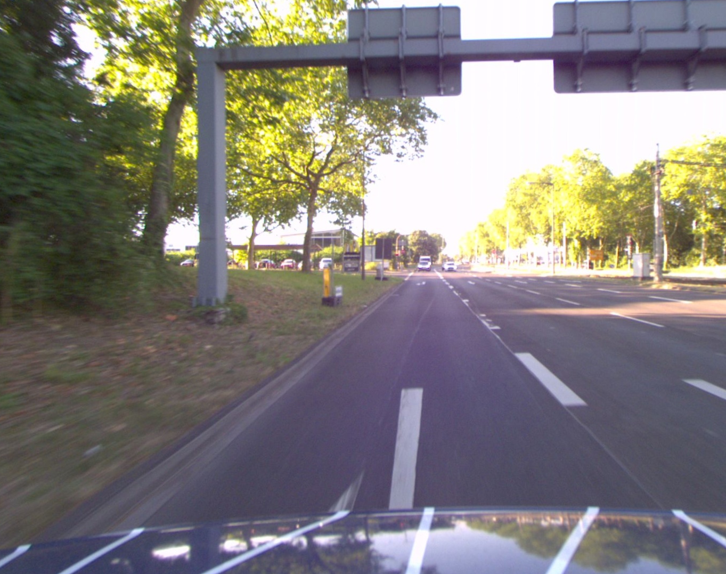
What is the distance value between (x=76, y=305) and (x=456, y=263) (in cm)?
6932

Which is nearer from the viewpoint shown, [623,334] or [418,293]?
[623,334]

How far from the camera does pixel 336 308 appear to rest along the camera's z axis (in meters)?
15.3

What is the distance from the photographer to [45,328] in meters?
7.87

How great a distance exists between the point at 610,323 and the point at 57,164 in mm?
10889

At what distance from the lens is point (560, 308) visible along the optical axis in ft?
46.6

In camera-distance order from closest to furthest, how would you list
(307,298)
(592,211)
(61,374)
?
1. (61,374)
2. (307,298)
3. (592,211)

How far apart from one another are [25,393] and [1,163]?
3.39 meters

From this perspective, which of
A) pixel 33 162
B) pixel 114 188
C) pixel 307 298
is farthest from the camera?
pixel 307 298

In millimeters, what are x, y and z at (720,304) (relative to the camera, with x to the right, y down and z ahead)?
(10995, 547, 13409)

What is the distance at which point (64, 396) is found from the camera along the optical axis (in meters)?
5.93

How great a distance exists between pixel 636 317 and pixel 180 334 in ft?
33.5

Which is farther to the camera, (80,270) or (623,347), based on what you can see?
(80,270)

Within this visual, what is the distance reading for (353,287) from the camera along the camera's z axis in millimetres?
25596

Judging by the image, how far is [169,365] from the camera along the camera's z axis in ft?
25.1

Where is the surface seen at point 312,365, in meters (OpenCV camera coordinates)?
(-0.75, 1.30, 8.40)

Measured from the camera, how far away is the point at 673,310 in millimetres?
12314

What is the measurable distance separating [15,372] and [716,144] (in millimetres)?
77937

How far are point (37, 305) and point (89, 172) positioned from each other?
2119 mm

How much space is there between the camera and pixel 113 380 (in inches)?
267

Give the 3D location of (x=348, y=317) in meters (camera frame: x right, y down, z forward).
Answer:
(-0.26, 0.81, 13.37)

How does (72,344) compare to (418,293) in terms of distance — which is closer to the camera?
(72,344)

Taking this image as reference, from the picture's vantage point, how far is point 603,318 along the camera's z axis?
11436mm
